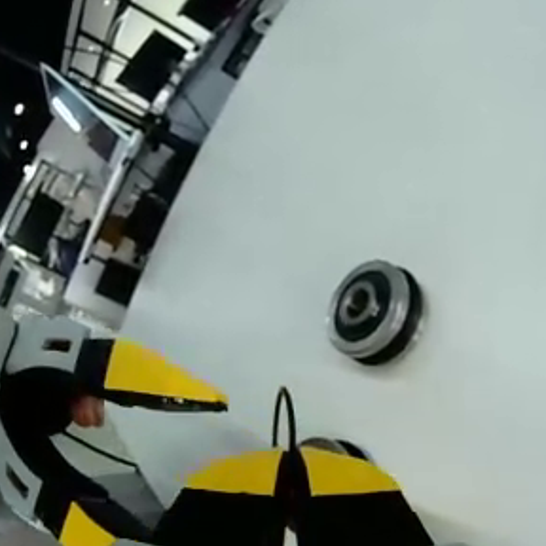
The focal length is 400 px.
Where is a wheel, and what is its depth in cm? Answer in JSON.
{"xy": [372, 308], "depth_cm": 15.2}
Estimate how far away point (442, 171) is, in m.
0.184
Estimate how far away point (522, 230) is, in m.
0.134
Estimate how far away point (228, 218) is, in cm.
39.7
